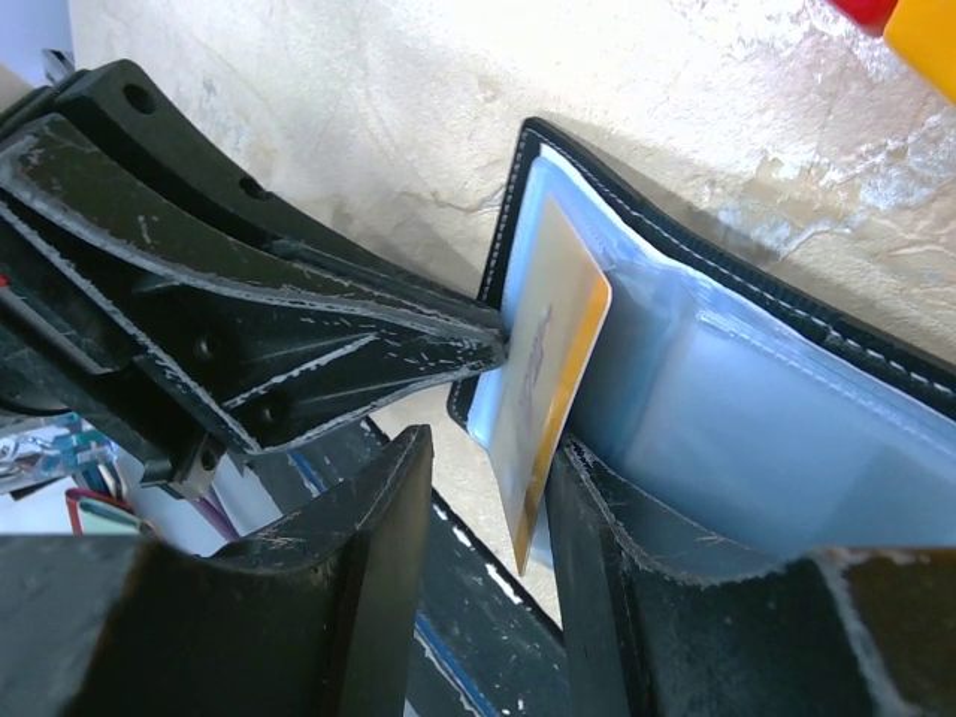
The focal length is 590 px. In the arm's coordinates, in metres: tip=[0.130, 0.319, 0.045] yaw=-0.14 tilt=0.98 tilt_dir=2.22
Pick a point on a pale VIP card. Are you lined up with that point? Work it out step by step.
Pale VIP card: at (565, 292)
Where the gripper would land if lowered vertically: (513, 428)
Gap right in the picture ≈ 0.018 m
Gap up in the picture ≈ 0.038 m
Picture right, in the arm's axes = (cos(yaw), sin(yaw)) = (cos(-0.14), sin(-0.14)) = (0.990, -0.140)
Picture up, in the arm's axes = (-sin(yaw), cos(yaw)) = (0.140, 0.990)
Move = gap right × picture right + gap up × picture up = 0.018 × (0.990, -0.140) + 0.038 × (0.140, 0.990) = (0.023, 0.035) m
Target = tip + move = (0.130, 0.319) + (0.023, 0.035) = (0.153, 0.354) m
Length of the move = √(0.023² + 0.035²) = 0.042 m
Lined up (within 0.02 m)? 0.042 ≥ 0.02, so no
